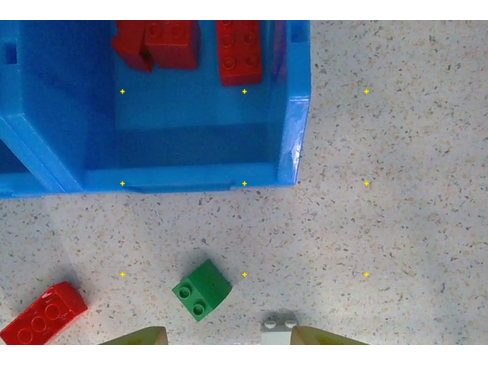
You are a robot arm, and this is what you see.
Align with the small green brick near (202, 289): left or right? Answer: left
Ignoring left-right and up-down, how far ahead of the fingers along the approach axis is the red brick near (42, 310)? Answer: approximately 5.2 in
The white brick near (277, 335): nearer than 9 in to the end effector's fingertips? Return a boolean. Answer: true
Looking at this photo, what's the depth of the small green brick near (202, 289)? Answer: approximately 9.5 in
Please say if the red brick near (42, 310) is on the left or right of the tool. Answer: left
